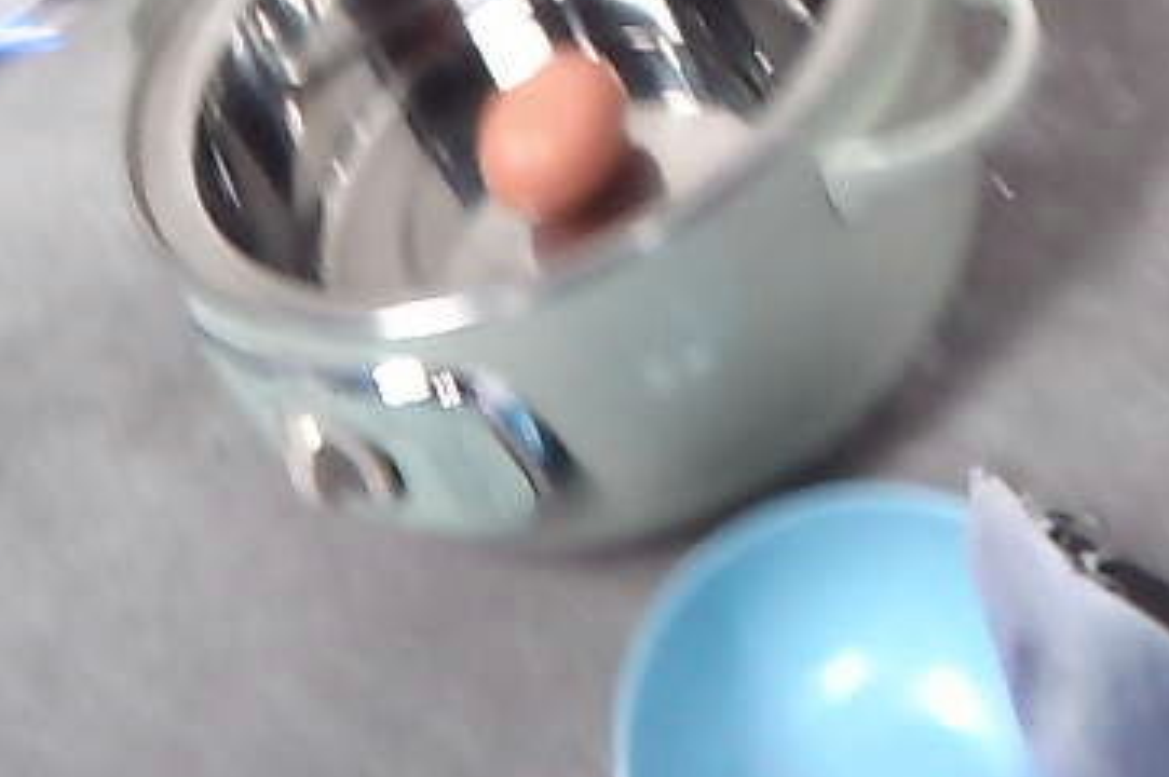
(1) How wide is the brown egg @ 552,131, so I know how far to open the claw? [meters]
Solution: I'd say 0.05 m.
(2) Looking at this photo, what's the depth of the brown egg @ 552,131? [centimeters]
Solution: About 45 cm.
